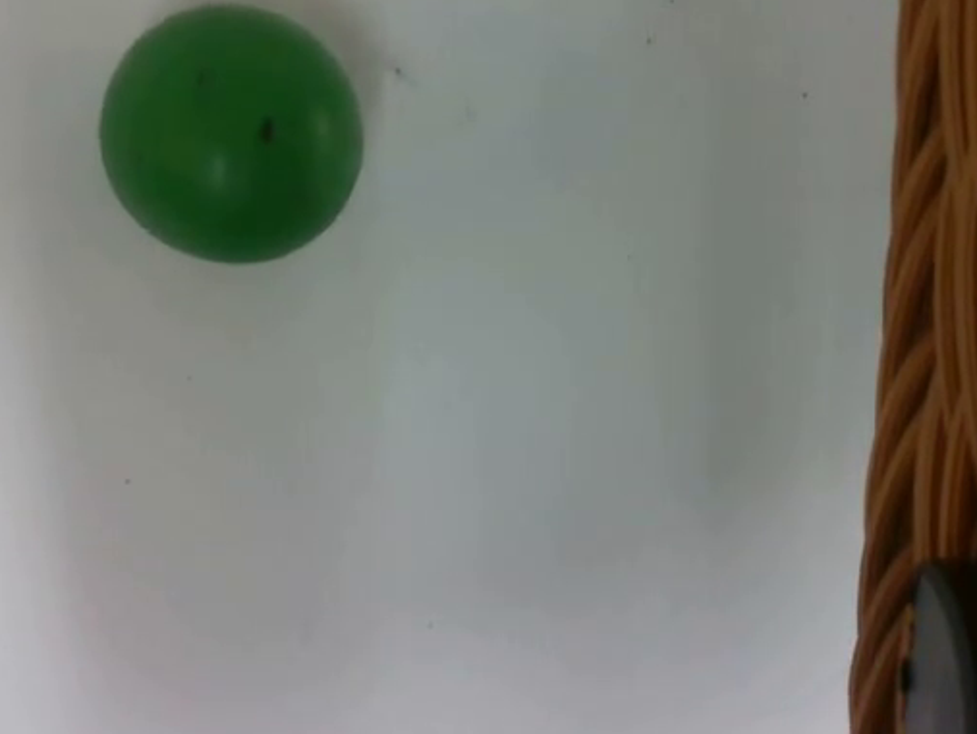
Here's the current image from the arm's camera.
narrower than 9 centimetres, the green ball? Answer yes or no.
Yes
Find the depth of the green ball.
About 19.4 centimetres
